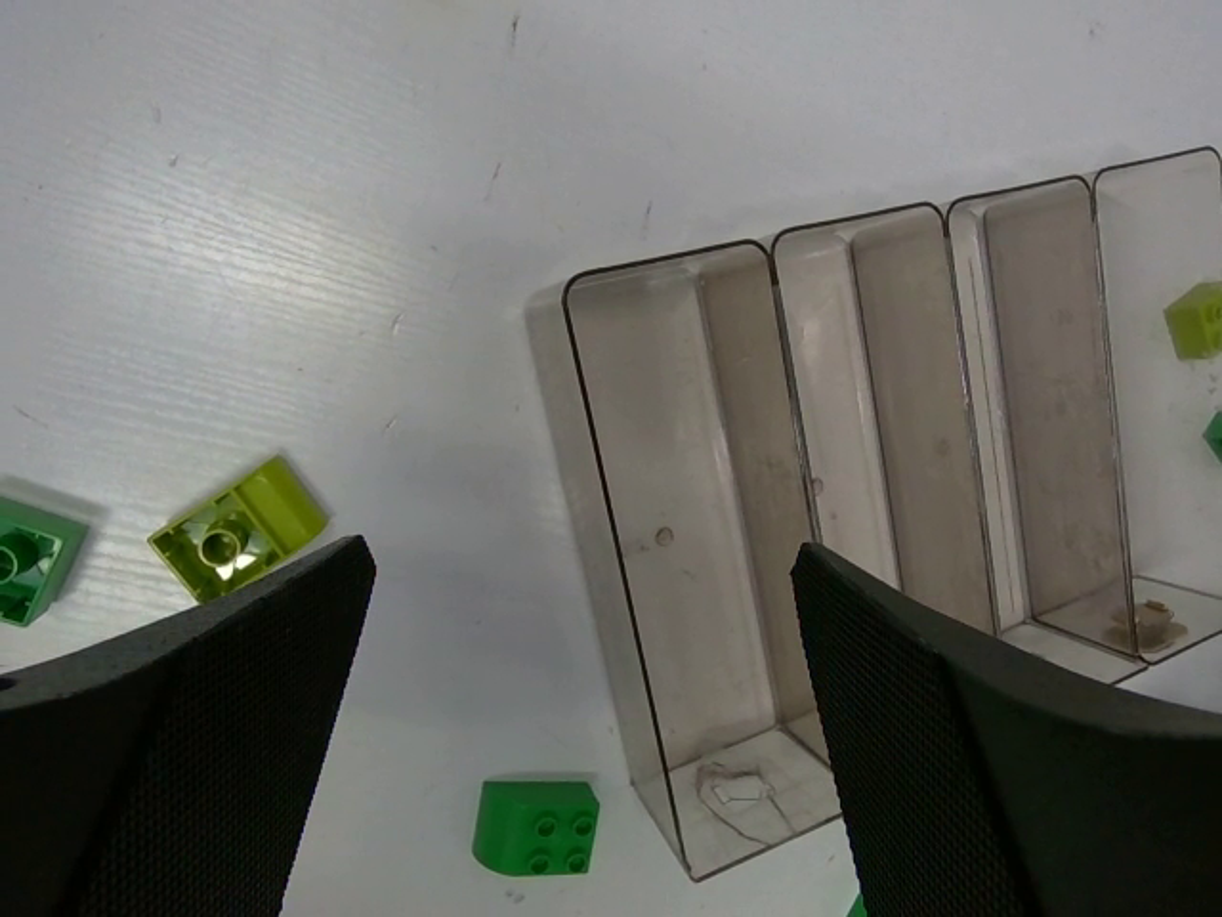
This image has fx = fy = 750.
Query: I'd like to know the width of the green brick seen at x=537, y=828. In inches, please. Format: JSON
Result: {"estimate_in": 2.0}
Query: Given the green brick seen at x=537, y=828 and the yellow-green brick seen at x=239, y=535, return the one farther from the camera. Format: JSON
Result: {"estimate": "green brick"}
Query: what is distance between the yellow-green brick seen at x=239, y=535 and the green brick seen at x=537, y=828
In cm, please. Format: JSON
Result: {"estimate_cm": 16.2}
